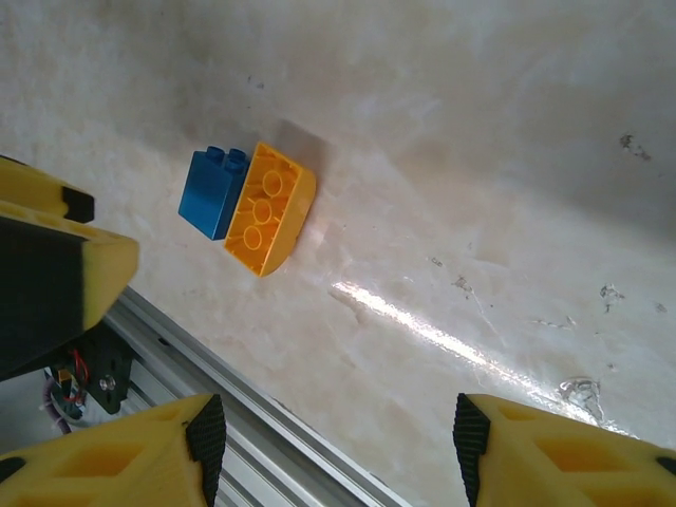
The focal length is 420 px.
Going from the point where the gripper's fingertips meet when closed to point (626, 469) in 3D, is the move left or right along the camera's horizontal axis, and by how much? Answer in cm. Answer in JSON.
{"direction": "right", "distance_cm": 4.2}

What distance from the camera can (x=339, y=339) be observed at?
226 millimetres

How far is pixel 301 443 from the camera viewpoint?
0.267 m

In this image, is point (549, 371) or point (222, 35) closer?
point (549, 371)

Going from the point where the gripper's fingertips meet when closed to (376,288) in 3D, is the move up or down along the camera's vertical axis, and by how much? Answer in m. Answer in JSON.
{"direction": "up", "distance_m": 0.020}

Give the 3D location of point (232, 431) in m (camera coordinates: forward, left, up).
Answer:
(0.288, 0.073, -0.121)

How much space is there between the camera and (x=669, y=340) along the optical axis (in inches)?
5.82

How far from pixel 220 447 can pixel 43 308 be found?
0.090m

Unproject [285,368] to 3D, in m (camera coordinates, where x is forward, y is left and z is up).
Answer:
(0.251, 0.032, -0.066)

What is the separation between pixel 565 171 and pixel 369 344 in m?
0.121

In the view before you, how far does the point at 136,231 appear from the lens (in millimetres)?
313

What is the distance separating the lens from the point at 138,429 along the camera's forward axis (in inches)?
2.86

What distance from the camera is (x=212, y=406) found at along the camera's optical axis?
8.5 centimetres

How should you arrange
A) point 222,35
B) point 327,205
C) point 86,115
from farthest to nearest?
1. point 86,115
2. point 222,35
3. point 327,205

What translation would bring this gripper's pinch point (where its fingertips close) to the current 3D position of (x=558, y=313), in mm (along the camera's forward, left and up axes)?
(73, -88, 13)

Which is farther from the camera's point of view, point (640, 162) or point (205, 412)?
point (640, 162)

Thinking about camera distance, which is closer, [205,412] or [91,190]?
[205,412]

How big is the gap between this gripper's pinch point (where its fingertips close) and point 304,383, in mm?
157

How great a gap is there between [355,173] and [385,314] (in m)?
0.072

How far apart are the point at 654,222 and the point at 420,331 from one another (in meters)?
0.102

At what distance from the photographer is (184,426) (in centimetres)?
7.4

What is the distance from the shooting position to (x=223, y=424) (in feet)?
0.310

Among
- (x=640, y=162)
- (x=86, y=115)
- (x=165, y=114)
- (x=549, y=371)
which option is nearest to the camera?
(x=640, y=162)

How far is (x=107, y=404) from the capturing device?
35.8 cm

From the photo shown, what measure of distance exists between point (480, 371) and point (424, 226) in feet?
0.230

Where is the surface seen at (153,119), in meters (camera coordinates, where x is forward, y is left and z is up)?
(0.285, 0.127, 0.095)

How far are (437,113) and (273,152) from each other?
0.261 feet
